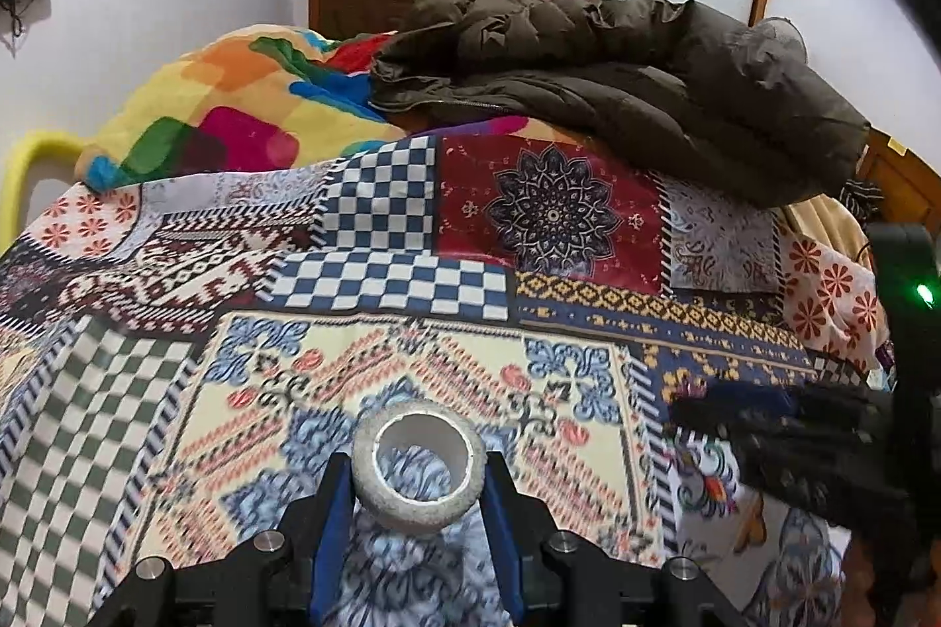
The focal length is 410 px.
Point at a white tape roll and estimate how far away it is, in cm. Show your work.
Position in the image: (408, 424)
Endpoints: (419, 400), (419, 534)
Span in the image = 534 - 400 = 134 px
True span ≈ 4.0 cm
Depth = focal length × true span / span in the image = 410 × 4.0 / 134 = 12.2 cm
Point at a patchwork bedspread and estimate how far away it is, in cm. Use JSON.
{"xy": [161, 370], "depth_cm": 19.9}
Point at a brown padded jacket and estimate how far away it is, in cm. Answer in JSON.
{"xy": [683, 89], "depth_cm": 23.1}
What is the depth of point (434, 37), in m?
0.37
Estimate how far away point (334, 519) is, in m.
0.09
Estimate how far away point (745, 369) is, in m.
0.21
